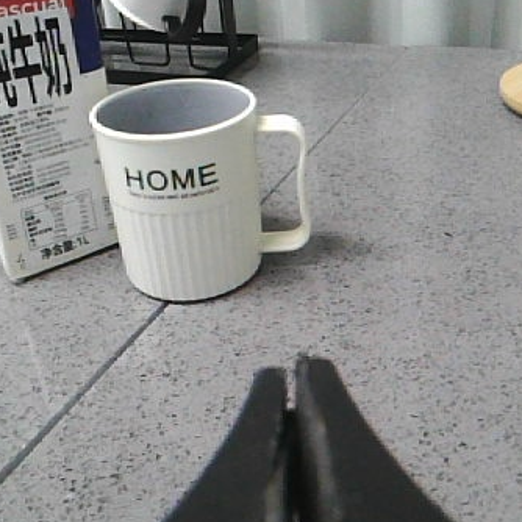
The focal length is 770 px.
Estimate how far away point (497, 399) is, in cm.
32.7
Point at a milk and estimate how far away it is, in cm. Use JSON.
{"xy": [14, 83], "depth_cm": 38.1}
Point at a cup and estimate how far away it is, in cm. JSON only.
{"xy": [183, 188], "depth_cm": 36.6}
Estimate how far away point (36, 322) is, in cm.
39.3
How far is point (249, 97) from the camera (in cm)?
38.9
